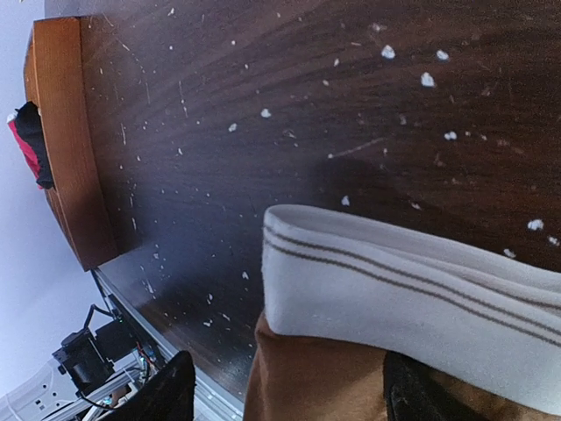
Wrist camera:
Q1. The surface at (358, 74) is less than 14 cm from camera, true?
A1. yep

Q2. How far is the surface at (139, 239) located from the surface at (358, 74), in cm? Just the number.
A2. 22.7

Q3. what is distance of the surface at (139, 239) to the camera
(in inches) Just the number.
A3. 9.3

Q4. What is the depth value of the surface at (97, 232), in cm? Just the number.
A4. 28.5

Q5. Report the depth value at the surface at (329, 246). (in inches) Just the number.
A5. 3.0

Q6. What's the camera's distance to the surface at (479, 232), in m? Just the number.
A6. 0.065

